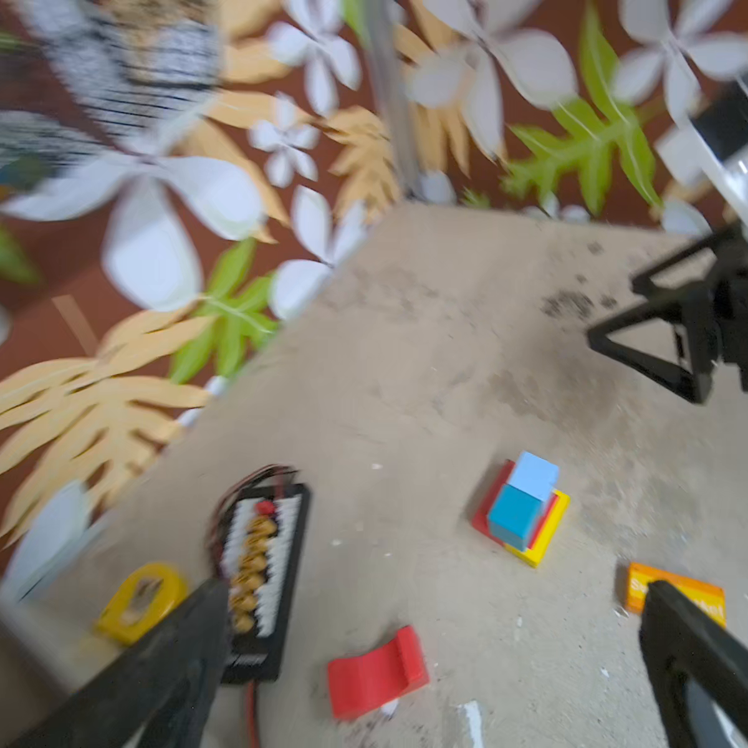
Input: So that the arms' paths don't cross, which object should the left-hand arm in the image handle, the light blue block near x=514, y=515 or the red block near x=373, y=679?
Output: the red block
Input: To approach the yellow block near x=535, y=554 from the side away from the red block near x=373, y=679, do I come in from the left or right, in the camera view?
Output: right
